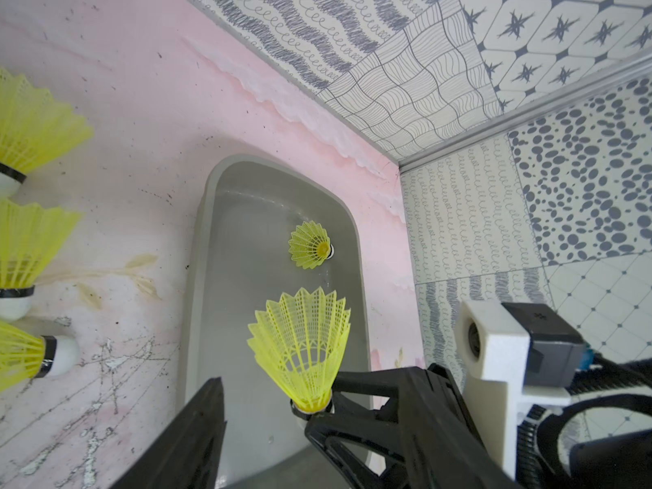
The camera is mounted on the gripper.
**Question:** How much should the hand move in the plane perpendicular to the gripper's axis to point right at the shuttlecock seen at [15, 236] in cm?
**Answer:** Left by 19.4 cm, up by 0.8 cm.

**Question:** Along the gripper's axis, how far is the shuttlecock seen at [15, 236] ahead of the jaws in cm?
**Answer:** 9.8 cm.

